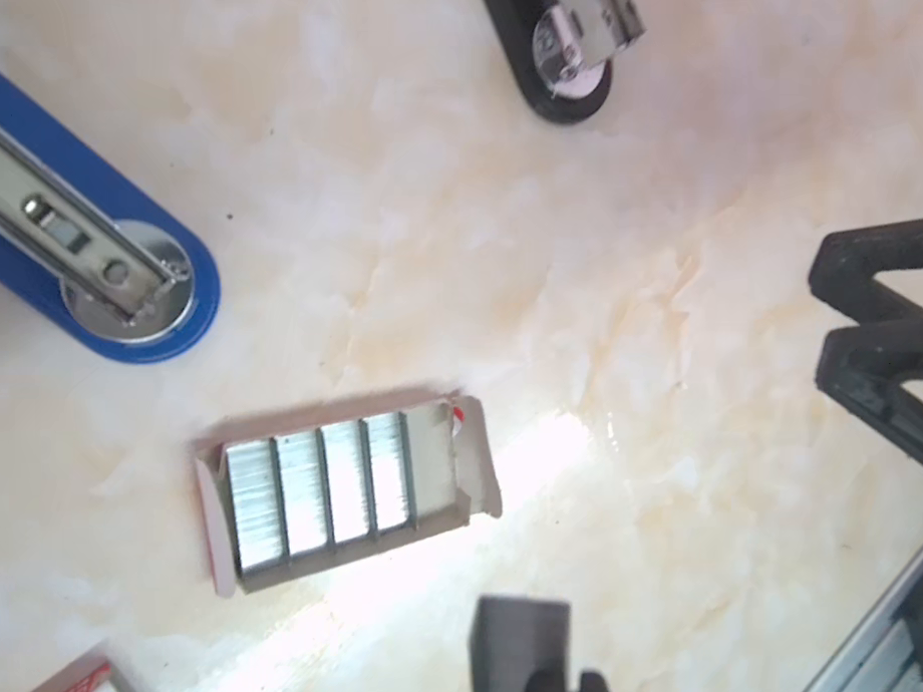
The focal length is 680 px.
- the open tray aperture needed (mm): 46
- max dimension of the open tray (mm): 86
